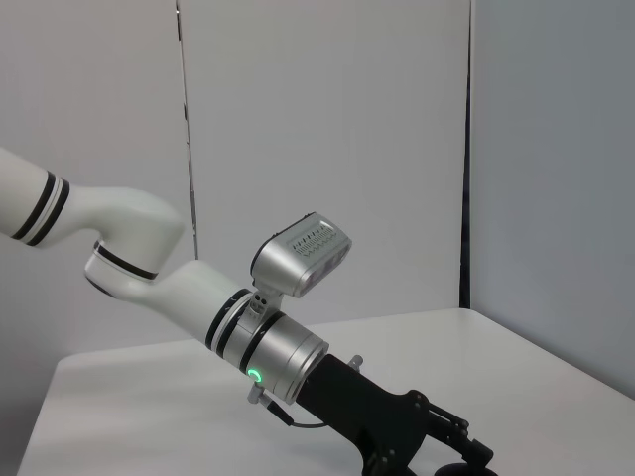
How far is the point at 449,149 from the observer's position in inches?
35.47

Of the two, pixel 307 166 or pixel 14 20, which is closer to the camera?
pixel 14 20

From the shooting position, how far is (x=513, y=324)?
2.804ft

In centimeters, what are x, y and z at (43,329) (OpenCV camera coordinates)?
(-35.6, 11.5, 76.9)

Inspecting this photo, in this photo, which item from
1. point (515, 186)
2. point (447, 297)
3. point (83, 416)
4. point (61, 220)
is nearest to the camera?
point (61, 220)

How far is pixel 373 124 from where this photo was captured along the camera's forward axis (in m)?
0.855

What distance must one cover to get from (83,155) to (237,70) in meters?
0.219

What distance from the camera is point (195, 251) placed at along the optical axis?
818 mm

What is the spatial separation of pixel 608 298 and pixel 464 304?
318 mm

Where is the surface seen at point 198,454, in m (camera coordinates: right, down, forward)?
(-0.113, 0.195, 0.547)

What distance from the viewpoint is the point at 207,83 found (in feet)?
2.525

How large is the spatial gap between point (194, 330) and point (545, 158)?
1.602ft

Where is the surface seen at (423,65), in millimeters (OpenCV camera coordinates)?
(141, -247, 859)

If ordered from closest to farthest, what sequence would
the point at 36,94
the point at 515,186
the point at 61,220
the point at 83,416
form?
the point at 61,220, the point at 83,416, the point at 36,94, the point at 515,186

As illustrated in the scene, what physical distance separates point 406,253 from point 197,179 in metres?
0.331

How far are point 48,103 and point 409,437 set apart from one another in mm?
570

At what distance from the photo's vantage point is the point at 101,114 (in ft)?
2.430

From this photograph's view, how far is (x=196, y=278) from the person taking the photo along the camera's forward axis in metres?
0.495

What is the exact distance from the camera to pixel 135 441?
571 millimetres

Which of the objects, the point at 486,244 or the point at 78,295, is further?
the point at 486,244

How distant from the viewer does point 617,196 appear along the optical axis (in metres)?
0.635

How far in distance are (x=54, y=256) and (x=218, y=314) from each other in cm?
37.7
